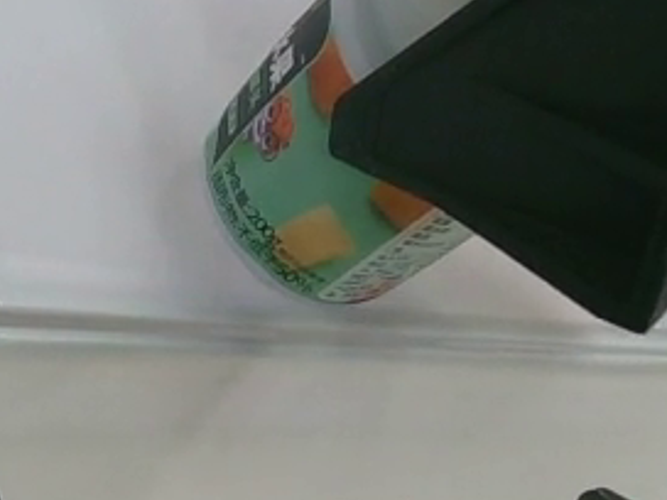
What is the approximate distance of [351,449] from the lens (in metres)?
0.290

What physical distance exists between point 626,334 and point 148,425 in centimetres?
15.0

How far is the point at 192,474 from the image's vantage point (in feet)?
0.901

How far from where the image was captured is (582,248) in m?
0.161

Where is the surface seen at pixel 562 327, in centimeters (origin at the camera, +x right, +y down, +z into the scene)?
(6.9, 2.4, 28.9)

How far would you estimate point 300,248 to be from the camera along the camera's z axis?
0.231 meters

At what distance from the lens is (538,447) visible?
322 millimetres

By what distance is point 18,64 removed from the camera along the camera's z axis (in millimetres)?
278

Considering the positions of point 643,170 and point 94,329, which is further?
point 94,329

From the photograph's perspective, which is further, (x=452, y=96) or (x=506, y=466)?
(x=506, y=466)

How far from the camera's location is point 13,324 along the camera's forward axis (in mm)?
211

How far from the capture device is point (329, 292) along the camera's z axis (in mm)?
245

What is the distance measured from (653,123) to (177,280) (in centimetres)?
12.7

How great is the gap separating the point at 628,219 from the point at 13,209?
148 mm

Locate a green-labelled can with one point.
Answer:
[317,155]

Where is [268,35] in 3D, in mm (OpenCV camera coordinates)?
(-24, -76, 356)

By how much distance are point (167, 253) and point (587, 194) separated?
11.9 centimetres

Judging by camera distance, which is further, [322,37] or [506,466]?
[506,466]
